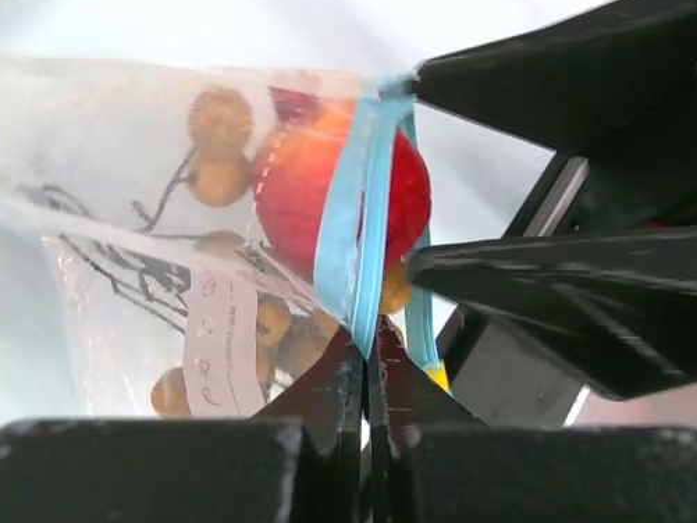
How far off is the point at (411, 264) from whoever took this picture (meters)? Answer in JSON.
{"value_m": 0.149}
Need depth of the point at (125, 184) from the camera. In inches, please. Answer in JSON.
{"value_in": 12.2}
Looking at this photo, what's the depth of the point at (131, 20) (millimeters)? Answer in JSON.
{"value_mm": 322}
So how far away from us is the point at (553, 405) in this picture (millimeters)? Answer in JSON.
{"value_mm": 453}
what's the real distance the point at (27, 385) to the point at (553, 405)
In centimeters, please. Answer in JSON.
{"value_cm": 38.3}
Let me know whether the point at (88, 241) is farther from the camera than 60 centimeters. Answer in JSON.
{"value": false}
